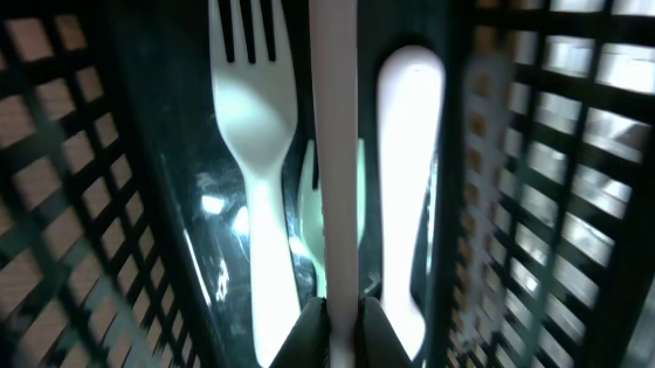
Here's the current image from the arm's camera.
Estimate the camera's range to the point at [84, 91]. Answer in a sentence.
The point at [84, 91] appears at a camera distance of 9.2 centimetres.
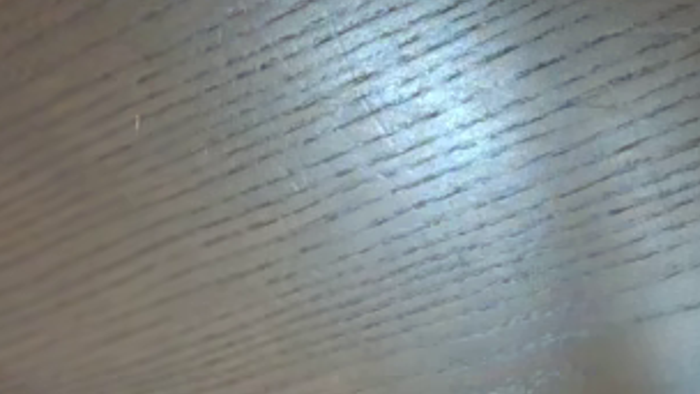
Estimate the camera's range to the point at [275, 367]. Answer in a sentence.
The point at [275, 367] appears at a camera distance of 21.4 centimetres.
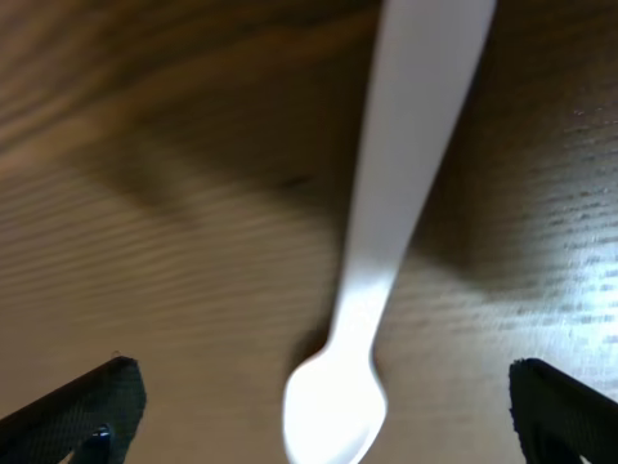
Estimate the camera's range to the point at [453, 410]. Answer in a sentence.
The point at [453, 410] appears at a camera distance of 13.2 centimetres.
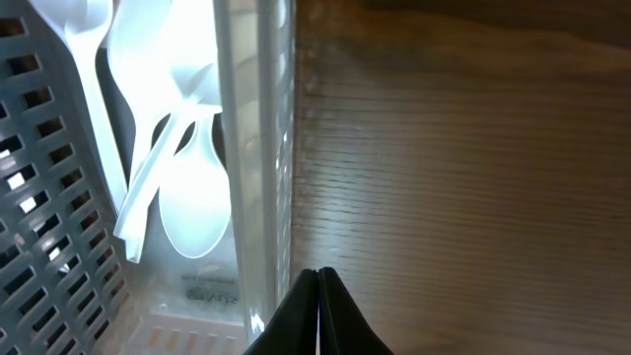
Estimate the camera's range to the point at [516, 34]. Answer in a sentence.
The point at [516, 34] appears at a camera distance of 11.8 centimetres.
